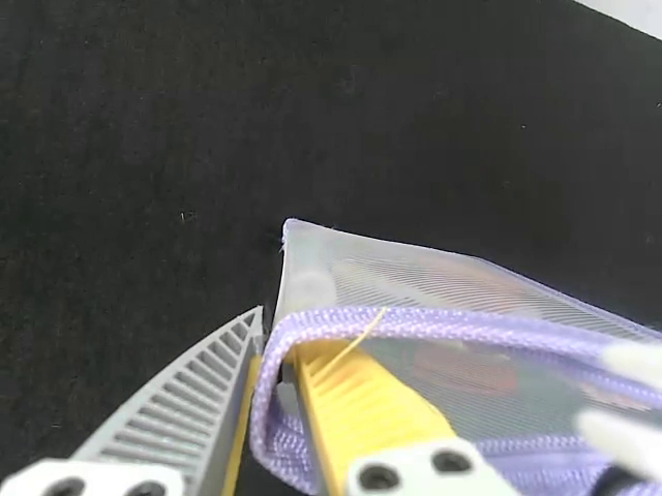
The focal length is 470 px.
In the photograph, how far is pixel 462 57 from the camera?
291 millimetres

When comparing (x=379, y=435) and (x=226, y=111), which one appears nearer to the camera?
(x=379, y=435)

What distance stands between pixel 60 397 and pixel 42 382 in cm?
1.2

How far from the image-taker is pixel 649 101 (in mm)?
318

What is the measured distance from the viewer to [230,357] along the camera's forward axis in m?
0.114

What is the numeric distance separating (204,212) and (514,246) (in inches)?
7.63

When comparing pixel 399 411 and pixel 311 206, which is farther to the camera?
pixel 311 206

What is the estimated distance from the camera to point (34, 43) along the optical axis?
0.243 m

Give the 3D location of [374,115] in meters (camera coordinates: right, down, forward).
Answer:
(0.033, -0.076, 0.281)

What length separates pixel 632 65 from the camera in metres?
0.315

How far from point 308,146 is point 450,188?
0.092m

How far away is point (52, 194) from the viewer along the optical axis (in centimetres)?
24.7

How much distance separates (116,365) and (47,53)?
6.63 inches

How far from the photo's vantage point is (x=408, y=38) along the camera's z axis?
0.284 metres

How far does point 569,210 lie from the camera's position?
308 millimetres

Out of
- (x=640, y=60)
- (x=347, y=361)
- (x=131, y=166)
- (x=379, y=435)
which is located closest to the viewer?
(x=379, y=435)

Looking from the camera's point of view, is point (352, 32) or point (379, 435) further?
point (352, 32)

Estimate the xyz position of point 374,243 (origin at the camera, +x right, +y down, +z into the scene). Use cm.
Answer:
(3.3, 0.1, 28.1)

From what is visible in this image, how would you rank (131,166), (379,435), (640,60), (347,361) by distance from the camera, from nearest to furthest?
(379,435) < (347,361) < (131,166) < (640,60)

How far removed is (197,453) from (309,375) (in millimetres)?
30

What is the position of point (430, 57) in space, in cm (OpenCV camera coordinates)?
(6.8, -11.2, 28.7)

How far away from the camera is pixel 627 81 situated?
314 mm
